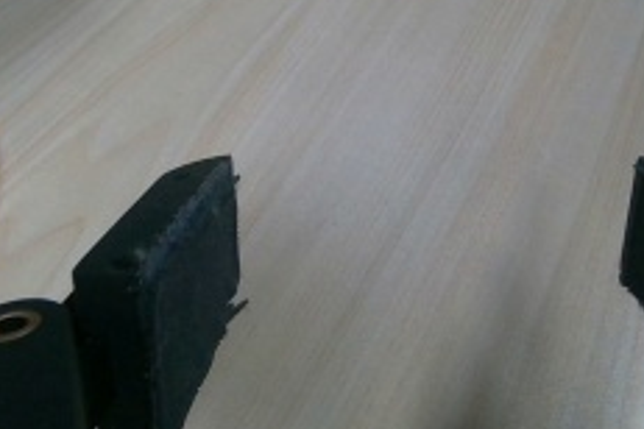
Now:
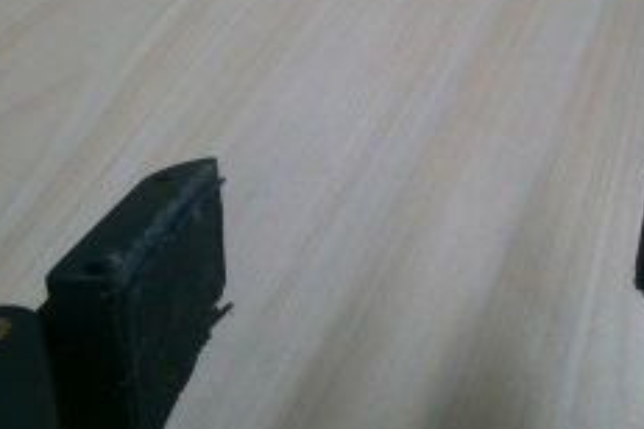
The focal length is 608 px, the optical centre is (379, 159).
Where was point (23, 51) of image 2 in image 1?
[117, 101]
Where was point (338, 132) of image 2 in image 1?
[396, 167]
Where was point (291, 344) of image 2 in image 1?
[360, 357]
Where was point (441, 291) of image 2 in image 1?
[495, 310]
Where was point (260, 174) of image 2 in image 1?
[328, 206]
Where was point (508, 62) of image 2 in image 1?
[551, 99]
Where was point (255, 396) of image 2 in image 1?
[330, 404]
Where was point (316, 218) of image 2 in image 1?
[379, 245]
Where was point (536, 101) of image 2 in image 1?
[578, 135]
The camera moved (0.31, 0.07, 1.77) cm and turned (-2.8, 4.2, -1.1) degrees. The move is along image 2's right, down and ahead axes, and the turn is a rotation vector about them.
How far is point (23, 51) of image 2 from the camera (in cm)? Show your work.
Same point in image 1: (117, 101)
Lens distortion: small
Corrected for the turn = (117, 101) rotated by (2.8, -4.2, 1.1) degrees = (62, 63)
Disparity in x = 62 - 23 = 39 px
Pixels from centre = 62 - 379 = -317 px
Depth = (focal length * move right - pixels from centre * move ahead) / disparity = (608 * 0.31 - (-317) * 1.77) / 39 = (188.48 - (-561.09)) / 39 = 749.57 / 39 = 19.2 cm
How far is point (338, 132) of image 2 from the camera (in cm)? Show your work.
Same point in image 1: (396, 167)
Lens distortion: small
Corrected for the turn = (396, 167) rotated by (2.8, -4.2, 1.1) degrees = (352, 137)
Disparity in x = 352 - 338 = 14 px
Pixels from centre = 352 - 379 = -27 px
Depth = (focal length * move right - pixels from centre * move ahead) / disparity = (608 * 0.31 - (-27) * 1.77) / 14 = (188.48 - (-47.79)) / 14 = 236.27 / 14 = 16.9 cm
